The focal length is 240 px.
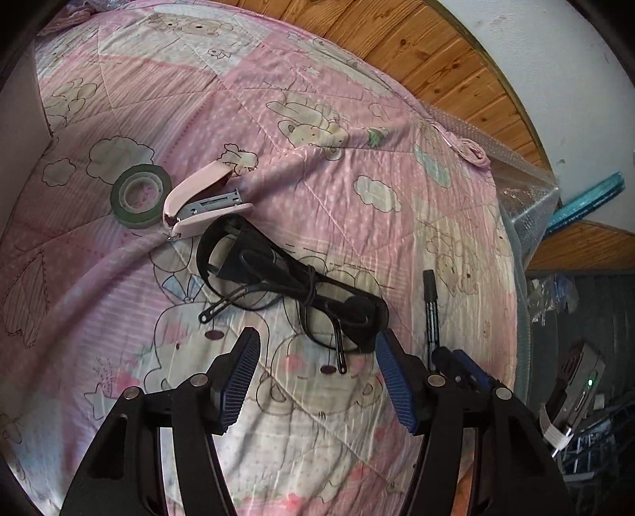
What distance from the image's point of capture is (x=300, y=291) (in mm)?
157

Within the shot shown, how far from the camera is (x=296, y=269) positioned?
6.76 inches

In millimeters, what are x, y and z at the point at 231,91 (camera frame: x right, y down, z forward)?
(-91, -188, 197)

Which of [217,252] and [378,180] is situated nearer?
[217,252]

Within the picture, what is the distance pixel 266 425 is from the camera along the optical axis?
0.462 ft

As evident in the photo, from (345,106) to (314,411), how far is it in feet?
1.182

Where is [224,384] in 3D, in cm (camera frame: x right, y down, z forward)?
(-3.2, 4.0, 7.3)

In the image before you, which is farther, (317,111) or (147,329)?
(317,111)

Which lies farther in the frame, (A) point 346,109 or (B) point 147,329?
(A) point 346,109

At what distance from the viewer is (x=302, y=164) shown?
7.89 inches

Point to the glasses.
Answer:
(294, 286)

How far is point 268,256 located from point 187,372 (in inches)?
3.61

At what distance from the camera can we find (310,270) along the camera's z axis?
0.179 meters

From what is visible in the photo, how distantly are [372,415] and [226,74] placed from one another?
1.259ft

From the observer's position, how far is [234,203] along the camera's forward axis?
0.498 ft

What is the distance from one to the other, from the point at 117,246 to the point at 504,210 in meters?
0.871

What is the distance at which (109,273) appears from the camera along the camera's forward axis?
11.3 cm

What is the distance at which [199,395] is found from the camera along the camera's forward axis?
0.218 feet
